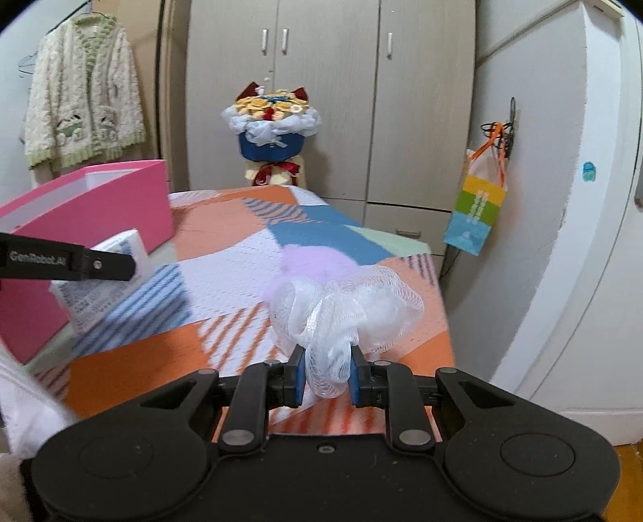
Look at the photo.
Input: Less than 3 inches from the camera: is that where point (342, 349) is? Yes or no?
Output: No.
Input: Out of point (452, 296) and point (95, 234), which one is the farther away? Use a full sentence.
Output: Comparing point (452, 296) with point (95, 234), the object at greater depth is point (452, 296).
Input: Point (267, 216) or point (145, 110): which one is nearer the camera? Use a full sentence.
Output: Between point (267, 216) and point (145, 110), the lens is nearest to point (267, 216).
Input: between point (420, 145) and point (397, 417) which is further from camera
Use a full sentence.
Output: Depth comparison of point (420, 145) and point (397, 417): the farther is point (420, 145).
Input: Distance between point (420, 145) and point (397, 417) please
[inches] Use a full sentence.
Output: Measured point to point, point (420, 145) and point (397, 417) are 42.3 inches apart.
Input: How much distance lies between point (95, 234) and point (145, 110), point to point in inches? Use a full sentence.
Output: The segment joining point (95, 234) and point (145, 110) has a length of 45.7 inches.
